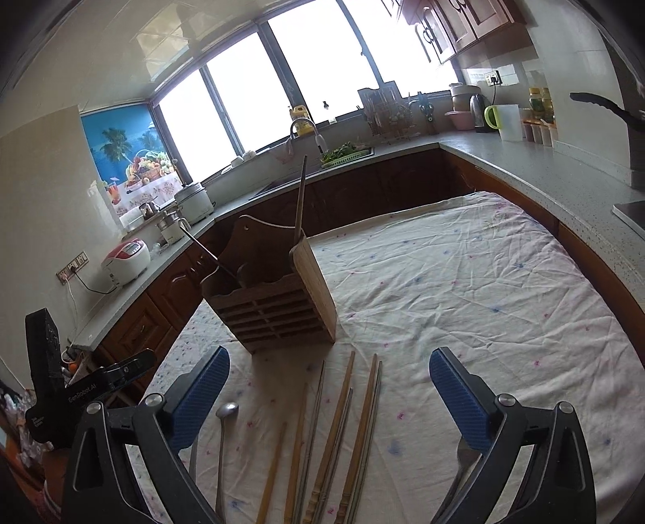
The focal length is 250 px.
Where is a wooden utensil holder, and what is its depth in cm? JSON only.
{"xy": [283, 306], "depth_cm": 29.8}
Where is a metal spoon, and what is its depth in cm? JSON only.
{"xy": [229, 408], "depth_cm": 27.9}
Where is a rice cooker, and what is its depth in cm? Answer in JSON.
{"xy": [128, 259], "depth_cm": 100.8}
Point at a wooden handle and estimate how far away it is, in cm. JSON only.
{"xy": [274, 464], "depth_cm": 20.1}
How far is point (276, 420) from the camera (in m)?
0.250
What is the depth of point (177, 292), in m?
1.132
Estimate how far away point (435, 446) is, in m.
0.167
